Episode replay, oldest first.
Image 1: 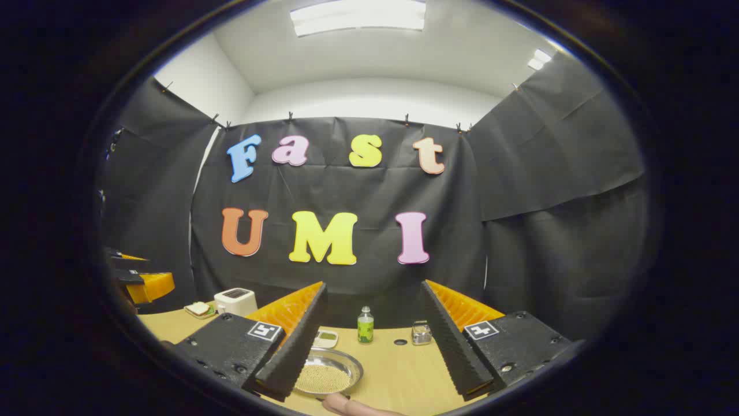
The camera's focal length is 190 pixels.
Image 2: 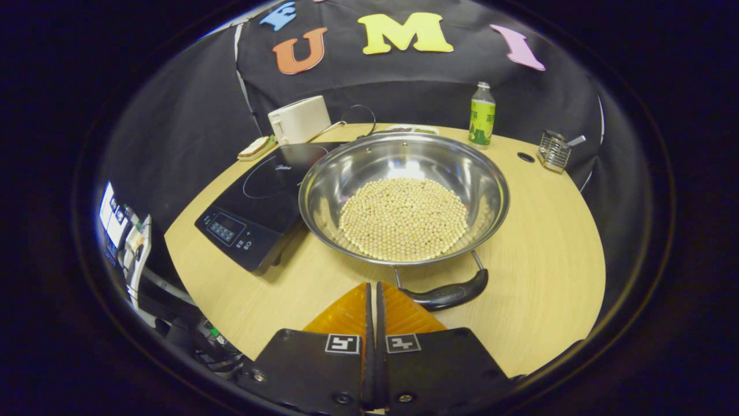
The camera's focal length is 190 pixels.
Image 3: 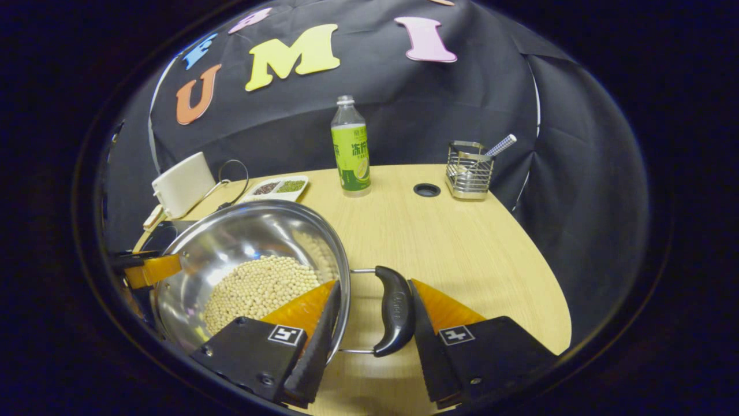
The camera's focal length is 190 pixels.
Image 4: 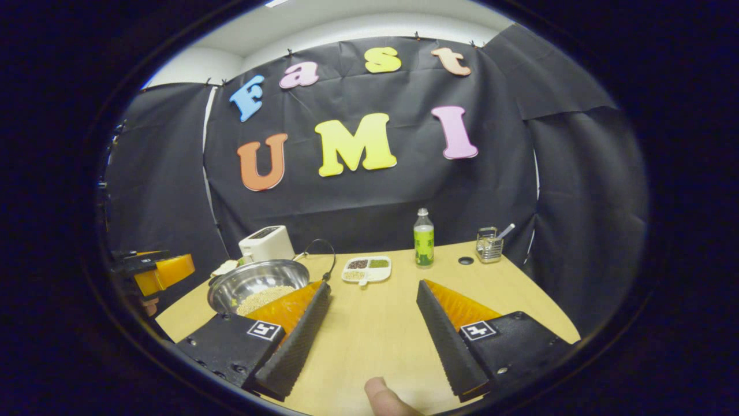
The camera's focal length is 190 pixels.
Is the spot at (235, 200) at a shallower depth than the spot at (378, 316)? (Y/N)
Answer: N
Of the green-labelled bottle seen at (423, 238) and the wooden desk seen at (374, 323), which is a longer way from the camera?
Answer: The green-labelled bottle
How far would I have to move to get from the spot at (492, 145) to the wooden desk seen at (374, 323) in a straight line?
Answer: 37 inches
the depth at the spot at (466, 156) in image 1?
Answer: 43 inches
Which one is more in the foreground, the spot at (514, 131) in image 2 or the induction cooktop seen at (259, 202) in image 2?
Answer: The induction cooktop seen at (259, 202) in image 2
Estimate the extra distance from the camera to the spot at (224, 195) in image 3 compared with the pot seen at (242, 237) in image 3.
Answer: 8 inches
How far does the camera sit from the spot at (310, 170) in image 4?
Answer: 32 inches
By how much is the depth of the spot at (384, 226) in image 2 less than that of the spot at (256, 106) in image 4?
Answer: 18 inches
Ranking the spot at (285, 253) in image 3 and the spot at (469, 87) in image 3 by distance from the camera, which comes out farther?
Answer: The spot at (469, 87) in image 3
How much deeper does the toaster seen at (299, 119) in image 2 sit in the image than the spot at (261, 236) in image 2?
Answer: 10 inches
